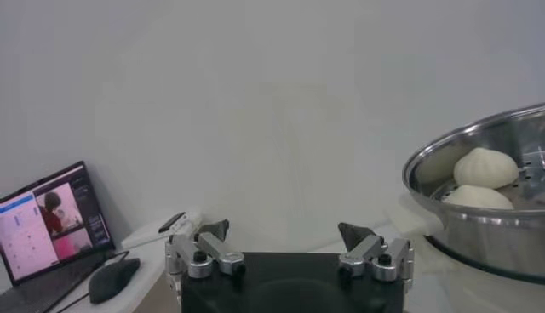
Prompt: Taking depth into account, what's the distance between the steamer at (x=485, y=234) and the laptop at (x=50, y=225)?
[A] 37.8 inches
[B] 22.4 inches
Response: [A] 37.8 inches

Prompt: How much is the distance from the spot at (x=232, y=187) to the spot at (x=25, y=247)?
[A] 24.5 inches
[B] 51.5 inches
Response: [A] 24.5 inches

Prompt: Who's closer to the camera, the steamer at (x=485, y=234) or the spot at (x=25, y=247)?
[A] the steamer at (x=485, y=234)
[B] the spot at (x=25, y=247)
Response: [A] the steamer at (x=485, y=234)

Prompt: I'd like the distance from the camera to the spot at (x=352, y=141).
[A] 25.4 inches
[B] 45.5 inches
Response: [A] 25.4 inches

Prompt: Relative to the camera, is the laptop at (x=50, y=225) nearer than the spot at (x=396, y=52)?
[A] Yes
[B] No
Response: [B] No

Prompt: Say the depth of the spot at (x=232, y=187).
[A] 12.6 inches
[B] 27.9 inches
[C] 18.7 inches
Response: [B] 27.9 inches

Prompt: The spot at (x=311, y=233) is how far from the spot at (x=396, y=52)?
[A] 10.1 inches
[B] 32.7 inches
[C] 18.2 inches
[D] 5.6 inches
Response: [C] 18.2 inches

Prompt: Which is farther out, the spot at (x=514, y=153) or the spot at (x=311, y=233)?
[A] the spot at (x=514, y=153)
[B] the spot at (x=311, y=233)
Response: [B] the spot at (x=311, y=233)

